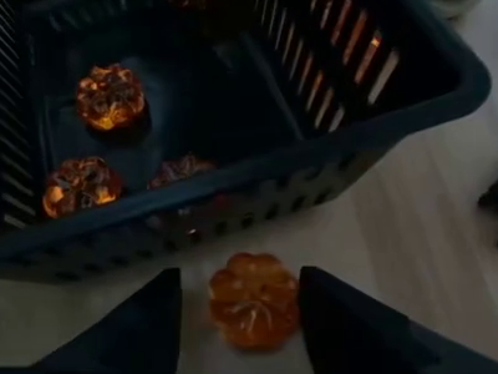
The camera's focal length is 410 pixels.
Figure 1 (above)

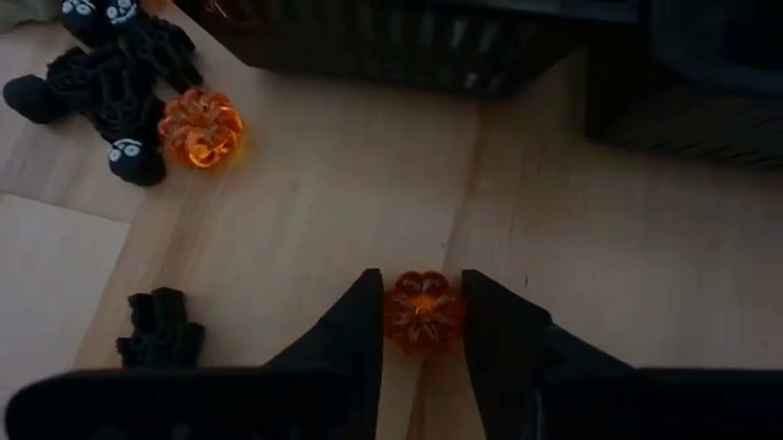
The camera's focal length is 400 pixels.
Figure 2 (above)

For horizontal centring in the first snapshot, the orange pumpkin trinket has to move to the right.
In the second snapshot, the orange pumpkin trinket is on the left.
